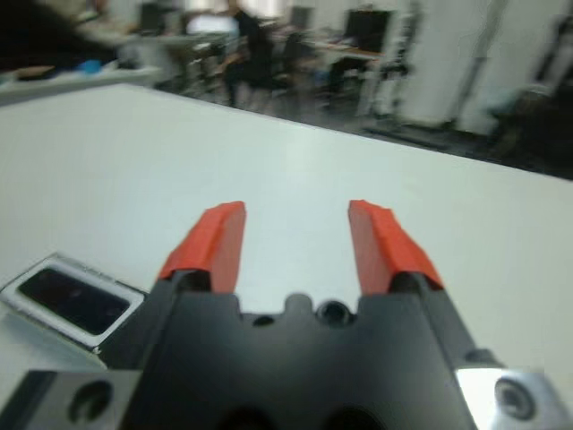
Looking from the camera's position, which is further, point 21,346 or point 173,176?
point 173,176

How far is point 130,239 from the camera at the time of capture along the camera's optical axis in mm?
265

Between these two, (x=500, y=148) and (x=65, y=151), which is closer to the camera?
(x=65, y=151)

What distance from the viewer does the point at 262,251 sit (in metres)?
0.265

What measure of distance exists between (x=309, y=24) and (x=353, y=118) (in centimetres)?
106.7

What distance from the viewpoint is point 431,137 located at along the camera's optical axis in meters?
2.123

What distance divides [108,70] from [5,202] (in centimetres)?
87.4

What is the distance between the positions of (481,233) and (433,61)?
2262mm

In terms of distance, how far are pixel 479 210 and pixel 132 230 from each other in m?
0.430

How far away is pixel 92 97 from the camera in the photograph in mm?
674

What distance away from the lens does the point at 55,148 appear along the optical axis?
1.378 ft

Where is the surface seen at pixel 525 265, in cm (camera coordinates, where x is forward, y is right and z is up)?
(27.6, 24.0, -3.5)

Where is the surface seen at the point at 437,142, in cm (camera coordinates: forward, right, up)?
(204.5, 109.1, 68.4)

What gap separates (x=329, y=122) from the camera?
246.8 cm

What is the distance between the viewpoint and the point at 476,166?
49.5 centimetres

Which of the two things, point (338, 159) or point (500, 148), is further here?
point (500, 148)

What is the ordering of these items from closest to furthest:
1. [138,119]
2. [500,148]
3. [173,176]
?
[173,176]
[138,119]
[500,148]

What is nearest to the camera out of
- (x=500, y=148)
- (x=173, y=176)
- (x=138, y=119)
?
(x=173, y=176)

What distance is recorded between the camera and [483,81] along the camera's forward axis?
75.95 inches

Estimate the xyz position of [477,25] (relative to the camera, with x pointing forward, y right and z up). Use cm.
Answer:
(176.1, 123.4, 139.6)

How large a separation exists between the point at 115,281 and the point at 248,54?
7.214 ft

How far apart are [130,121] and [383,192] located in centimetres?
51.7

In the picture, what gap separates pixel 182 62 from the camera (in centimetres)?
234.7
